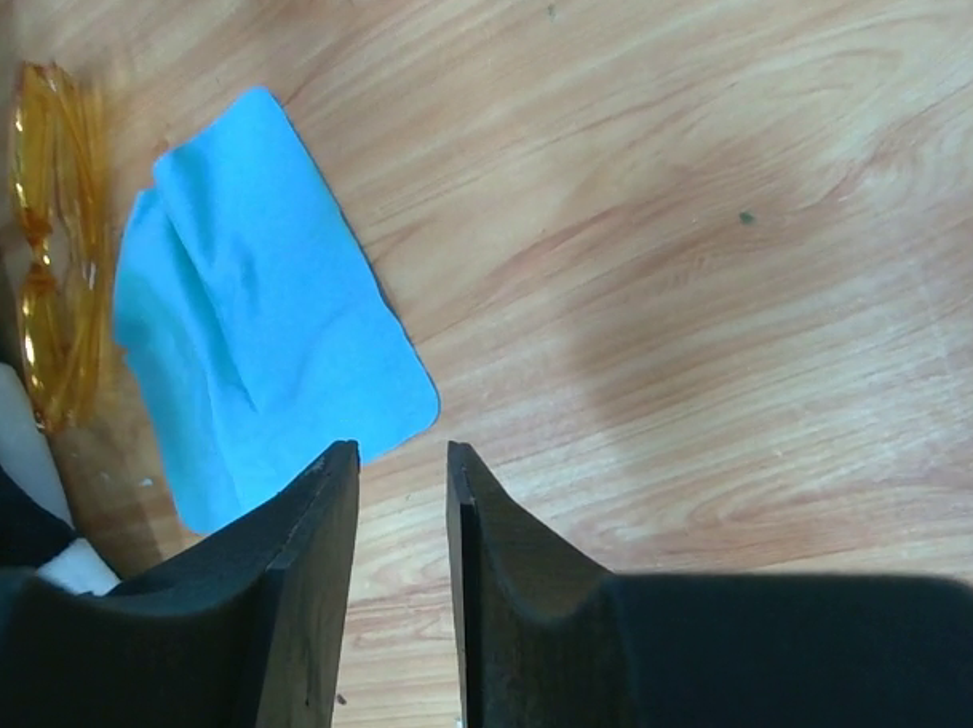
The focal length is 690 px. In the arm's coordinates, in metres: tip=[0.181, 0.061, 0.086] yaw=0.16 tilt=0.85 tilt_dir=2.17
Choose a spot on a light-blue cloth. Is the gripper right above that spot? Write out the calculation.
Light-blue cloth: at (258, 329)
Where the gripper would land: (517, 406)
Offset right in the picture ≈ -0.101 m
Offset up in the picture ≈ 0.021 m
Picture right, in the arm's axes = (cos(yaw), sin(yaw)) = (cos(0.16), sin(0.16)) = (0.987, 0.159)
Picture up, in the arm's axes = (-sin(yaw), cos(yaw)) = (-0.159, 0.987)
Move = offset right * picture right + offset up * picture up = -0.101 * (0.987, 0.159) + 0.021 * (-0.159, 0.987) = (-0.103, 0.005) m
Goal = tip + move = (0.181, 0.061) + (-0.103, 0.005) = (0.078, 0.066) m
Length of the move = sqrt((-0.103)^2 + 0.005^2) = 0.103 m
Lined up (within 0.02 m)? 0.103 >= 0.02, so no
